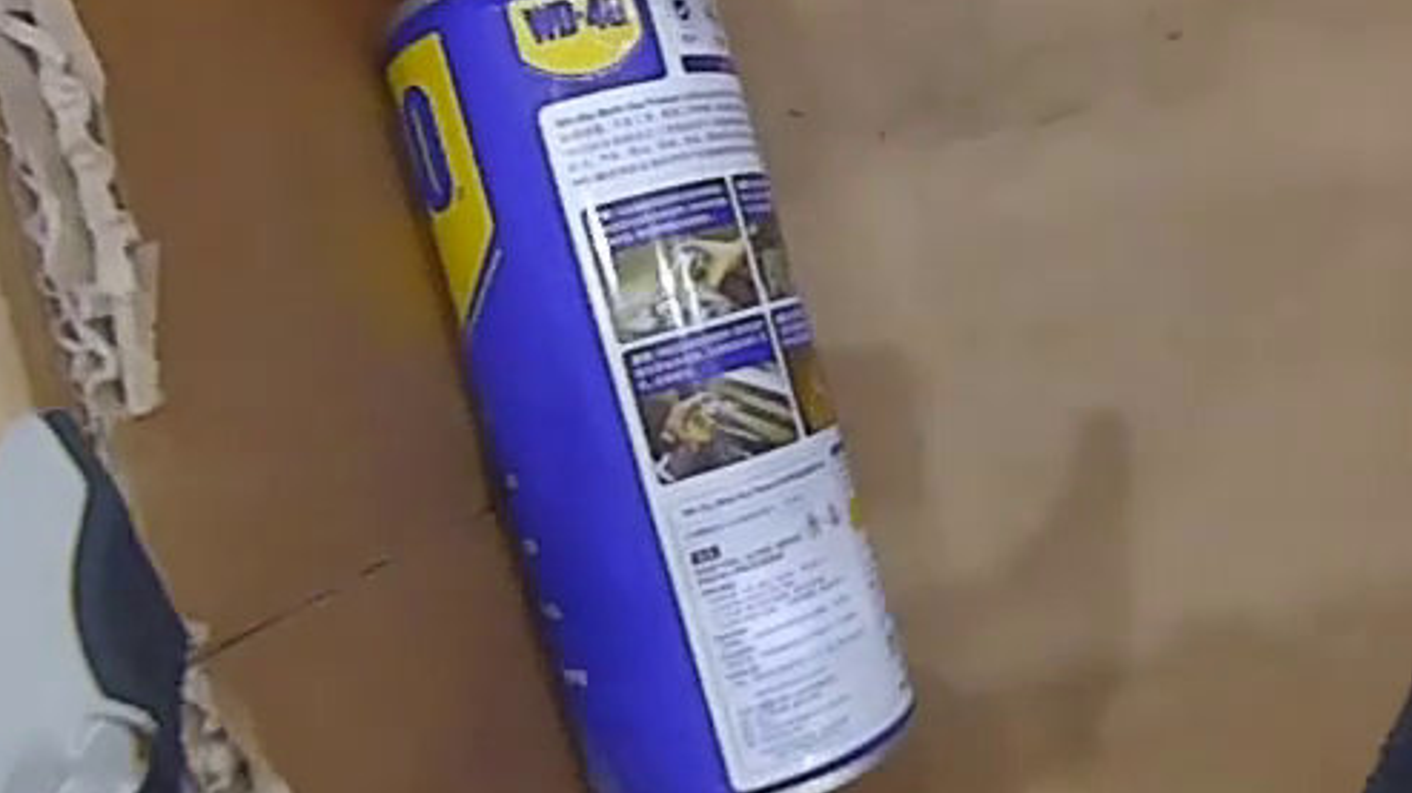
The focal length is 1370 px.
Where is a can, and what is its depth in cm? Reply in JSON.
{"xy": [657, 385], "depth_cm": 23.5}
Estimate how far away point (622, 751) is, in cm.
24.6
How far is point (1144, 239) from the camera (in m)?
0.286
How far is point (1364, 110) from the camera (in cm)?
27.9
